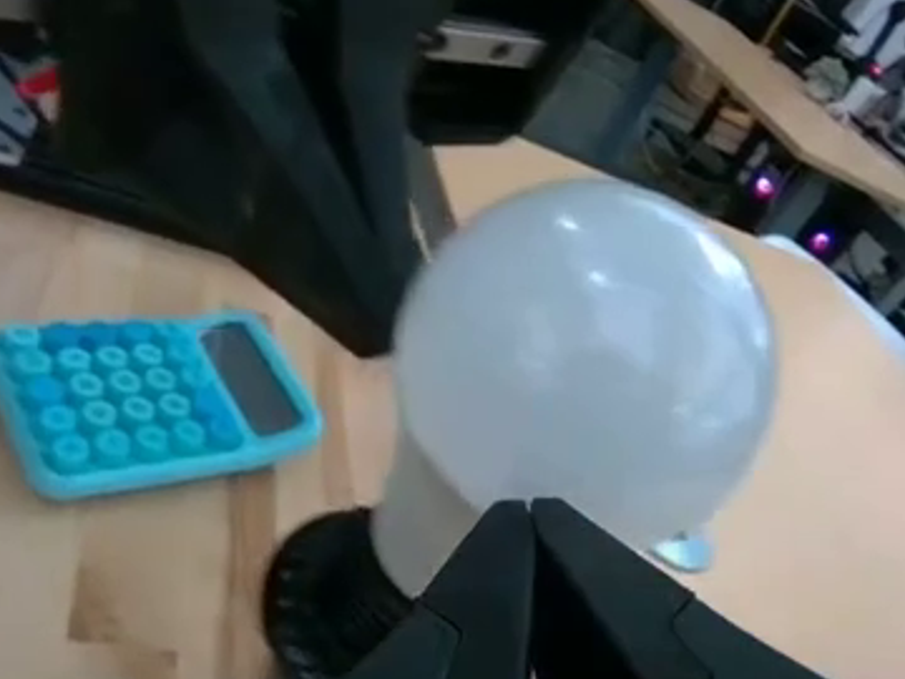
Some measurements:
Q: Using only one horizontal arrow key, which one, left or right, walks a crosshair from the lightbulb near x=581, y=333 onto the blue calculator near x=147, y=401?
A: left
Q: When the blue calculator near x=147, y=401 is pulled away from the lightbulb near x=581, y=333, which side of the blue calculator near x=147, y=401 goes last, right or left?
A: right
